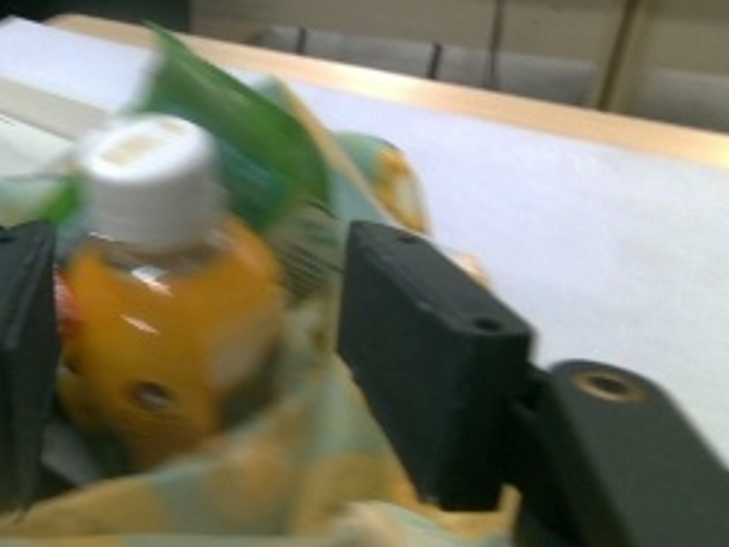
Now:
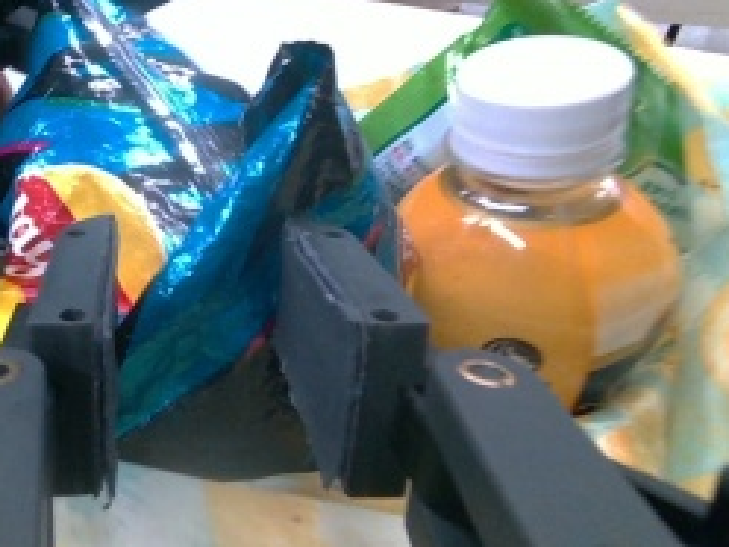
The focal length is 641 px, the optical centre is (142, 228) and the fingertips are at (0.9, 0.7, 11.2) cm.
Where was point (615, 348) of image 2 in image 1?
[222, 379]
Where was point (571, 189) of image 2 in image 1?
[184, 250]
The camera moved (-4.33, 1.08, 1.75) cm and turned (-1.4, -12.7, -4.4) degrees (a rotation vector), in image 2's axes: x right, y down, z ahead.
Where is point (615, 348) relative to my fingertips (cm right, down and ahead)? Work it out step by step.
Same point in image 1: (222, 379)
Lens distortion: small
Corrected for the turn = (222, 379) rotated by (1.4, 12.7, 4.4) degrees = (360, 382)
Disparity in x = 360 - 615 = -255 px
Pixels from centre = 360 - 142 = 218 px
Depth = (focal length * move right - pixels from centre * move ahead) / disparity = (641 * (-4.33) - 218 * 1.75) / (-255) = (-2775.53 - 381.5) / (-255) = -3157.03 / (-255) = 12.4 cm
Right of the camera ~ 9.3 cm
Down from the camera ~ 2.4 cm
Offset = (right, down, depth) - fingertips = (9.3, 2.4, 12.4) - (0.9, 0.7, 11.2) = (8.4, 1.7, 1.2) cm
Would the fingertips close on that exact spot? no
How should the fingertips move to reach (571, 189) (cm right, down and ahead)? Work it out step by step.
Same point in image 1: (184, 250)
Lens distortion: small
Corrected for the turn = (184, 250) rotated by (1.4, 12.7, 4.4) degrees = (330, 244)
Disparity in x = 330 - 571 = -241 px
Pixels from centre = 330 - 142 = 188 px
Depth = (focal length * move right - pixels from centre * move ahead) / disparity = (641 * (-4.33) - 188 * 1.75) / (-241) = (-2775.53 - 329) / (-241) = -3104.53 / (-241) = 12.9 cm
Right of the camera = (x - centre x) * depth / focal length = (571 - 142) * 12.9 / 641 = 8.6 cm
Down from the camera = (y - centre y) * depth / focal length = (189 - 228) * 12.9 / 641 = -0.8 cm
Offset = (right, down, depth) - fingertips = (8.6, -0.8, 12.9) - (0.9, 0.7, 11.2) = (7.7, -1.5, 1.7) cm
Would the fingertips close on that exact spot? no
